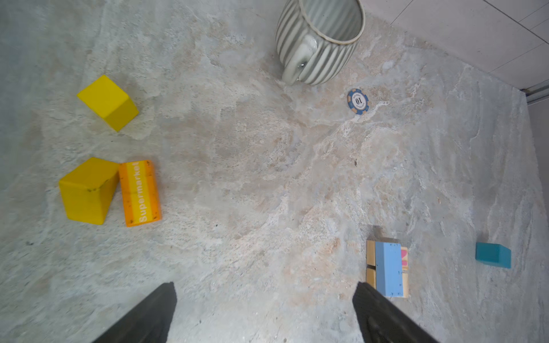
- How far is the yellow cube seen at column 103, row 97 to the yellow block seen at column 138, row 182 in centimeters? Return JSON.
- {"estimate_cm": 7.9}
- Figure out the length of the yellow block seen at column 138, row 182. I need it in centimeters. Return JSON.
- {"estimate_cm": 5.7}
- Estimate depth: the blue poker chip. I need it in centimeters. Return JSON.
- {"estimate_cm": 30.8}
